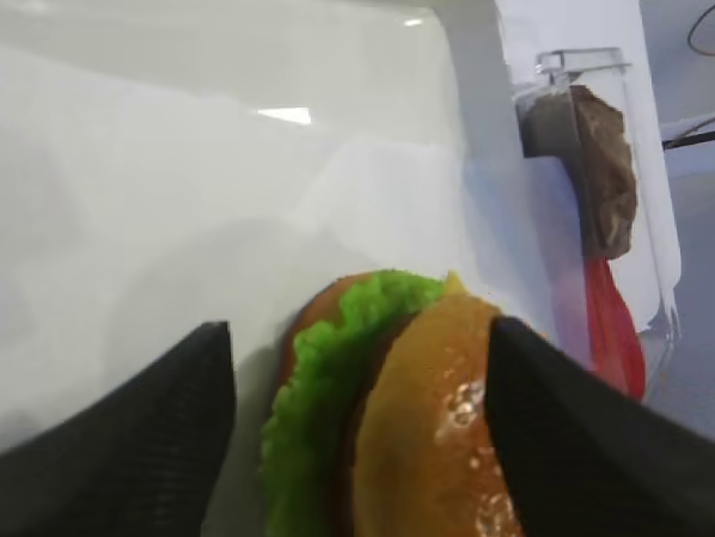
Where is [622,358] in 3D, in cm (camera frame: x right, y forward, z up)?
(13.2, 29.7, -4.5)

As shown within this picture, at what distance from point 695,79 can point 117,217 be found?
1402 millimetres

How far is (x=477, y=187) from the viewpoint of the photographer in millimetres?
296

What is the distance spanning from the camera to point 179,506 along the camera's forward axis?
0.091 m

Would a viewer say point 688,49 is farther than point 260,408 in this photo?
Yes

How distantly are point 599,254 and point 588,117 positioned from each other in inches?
2.61

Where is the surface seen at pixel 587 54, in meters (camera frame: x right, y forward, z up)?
(0.127, 0.321, 0.118)

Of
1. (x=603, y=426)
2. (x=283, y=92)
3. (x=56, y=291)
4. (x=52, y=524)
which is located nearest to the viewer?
(x=52, y=524)

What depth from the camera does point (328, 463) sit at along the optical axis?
0.167m

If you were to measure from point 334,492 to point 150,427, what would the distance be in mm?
89

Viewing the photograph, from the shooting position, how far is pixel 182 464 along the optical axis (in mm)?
92

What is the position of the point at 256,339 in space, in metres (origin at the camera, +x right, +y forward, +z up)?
(-0.030, 0.175, -0.021)

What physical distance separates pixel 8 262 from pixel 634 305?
36.2 cm

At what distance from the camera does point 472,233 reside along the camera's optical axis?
0.290 metres

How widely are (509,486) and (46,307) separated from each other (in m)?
0.103

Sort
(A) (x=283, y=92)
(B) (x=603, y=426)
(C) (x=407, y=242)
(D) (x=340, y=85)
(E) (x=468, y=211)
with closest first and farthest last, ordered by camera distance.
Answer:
1. (B) (x=603, y=426)
2. (A) (x=283, y=92)
3. (D) (x=340, y=85)
4. (C) (x=407, y=242)
5. (E) (x=468, y=211)

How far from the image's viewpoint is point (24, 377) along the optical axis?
0.126 metres

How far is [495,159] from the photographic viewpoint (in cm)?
29.4

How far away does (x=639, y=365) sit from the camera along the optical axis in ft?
0.992

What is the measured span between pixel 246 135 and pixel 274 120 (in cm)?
1.5

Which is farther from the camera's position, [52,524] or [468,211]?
[468,211]

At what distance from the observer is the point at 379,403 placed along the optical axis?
0.456 ft
